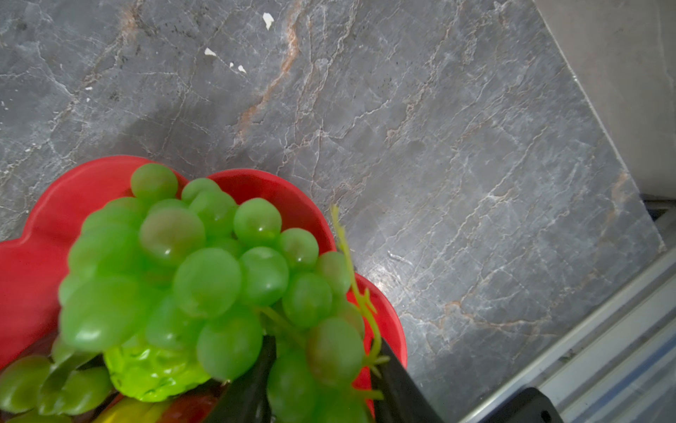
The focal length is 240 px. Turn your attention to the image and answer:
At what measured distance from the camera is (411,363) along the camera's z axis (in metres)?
0.186

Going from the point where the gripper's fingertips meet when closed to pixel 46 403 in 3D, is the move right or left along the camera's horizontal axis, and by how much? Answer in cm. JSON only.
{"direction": "left", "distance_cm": 11.4}

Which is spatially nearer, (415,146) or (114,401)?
(114,401)

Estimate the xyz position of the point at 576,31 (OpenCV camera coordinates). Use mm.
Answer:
(204, -136, 191)

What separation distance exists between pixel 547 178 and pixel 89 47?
0.354m

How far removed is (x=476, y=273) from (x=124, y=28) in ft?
1.018

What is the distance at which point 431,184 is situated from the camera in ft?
0.604

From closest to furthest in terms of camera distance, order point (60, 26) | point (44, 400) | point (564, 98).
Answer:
point (44, 400)
point (60, 26)
point (564, 98)

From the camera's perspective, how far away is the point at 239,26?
0.171 m

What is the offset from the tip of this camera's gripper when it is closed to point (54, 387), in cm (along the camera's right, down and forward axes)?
(-11.3, 1.9, 0.6)

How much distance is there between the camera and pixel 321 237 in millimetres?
128

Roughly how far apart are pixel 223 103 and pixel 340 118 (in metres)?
0.086

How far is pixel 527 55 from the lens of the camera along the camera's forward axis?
0.614 ft

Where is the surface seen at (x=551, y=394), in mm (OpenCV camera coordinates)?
(190, 141, 195)

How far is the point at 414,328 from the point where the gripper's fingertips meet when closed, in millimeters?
122

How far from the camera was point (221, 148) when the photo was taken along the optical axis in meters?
0.172

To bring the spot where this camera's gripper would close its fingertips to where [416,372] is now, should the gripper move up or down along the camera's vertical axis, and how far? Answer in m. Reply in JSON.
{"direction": "down", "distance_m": 0.068}

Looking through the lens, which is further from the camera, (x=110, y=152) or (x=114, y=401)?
(x=110, y=152)

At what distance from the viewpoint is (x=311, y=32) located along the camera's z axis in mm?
175

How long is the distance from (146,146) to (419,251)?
214 millimetres

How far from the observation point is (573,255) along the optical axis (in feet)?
0.636

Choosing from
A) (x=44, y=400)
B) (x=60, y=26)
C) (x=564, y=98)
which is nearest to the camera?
(x=44, y=400)

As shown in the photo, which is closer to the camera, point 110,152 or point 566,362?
point 110,152

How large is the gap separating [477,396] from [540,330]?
7.2cm

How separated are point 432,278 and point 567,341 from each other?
12.7 cm

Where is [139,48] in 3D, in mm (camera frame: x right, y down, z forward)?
(-129, -108, 166)

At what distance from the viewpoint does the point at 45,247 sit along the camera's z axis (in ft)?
0.412
